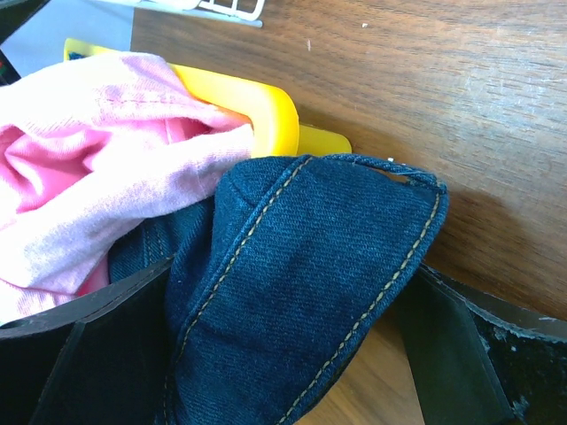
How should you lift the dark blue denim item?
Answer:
Grip a thick fold of the fabric firmly and lift slowly so it doesn't drag the nearby things along.
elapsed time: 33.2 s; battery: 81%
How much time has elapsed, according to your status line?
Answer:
The elapsed time is 33.2 s.
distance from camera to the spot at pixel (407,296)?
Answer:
about 12.9 centimetres
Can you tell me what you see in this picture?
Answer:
A piece of dark blue denim with tan stitching is at the gripper, next to pink cloth and a yellow object on a brown wood-grain surface.
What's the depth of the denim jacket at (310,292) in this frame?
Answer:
about 9.3 centimetres
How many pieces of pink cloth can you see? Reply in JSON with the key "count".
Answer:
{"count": 1}
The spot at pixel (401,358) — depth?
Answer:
about 15.2 centimetres
